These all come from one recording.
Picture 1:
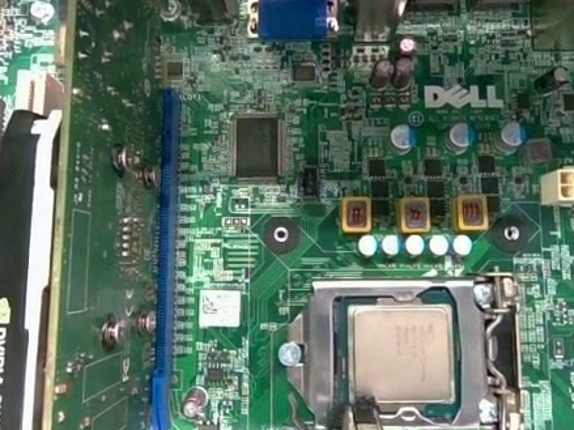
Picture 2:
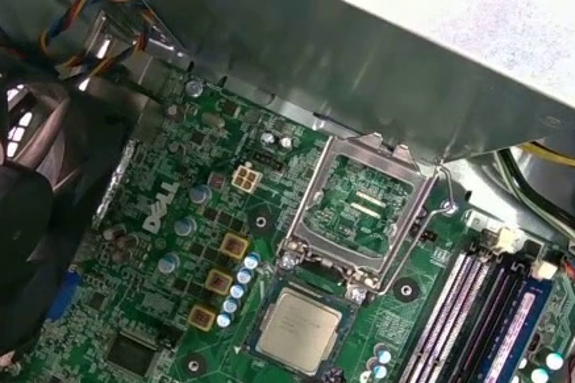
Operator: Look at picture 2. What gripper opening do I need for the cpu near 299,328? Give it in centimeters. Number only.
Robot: 3.4
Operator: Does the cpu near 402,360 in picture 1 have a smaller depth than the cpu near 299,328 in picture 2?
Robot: Yes
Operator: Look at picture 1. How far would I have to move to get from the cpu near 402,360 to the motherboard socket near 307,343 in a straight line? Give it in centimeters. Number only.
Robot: 2.9
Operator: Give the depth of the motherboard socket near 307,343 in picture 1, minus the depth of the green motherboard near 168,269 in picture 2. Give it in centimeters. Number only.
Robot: -7.6
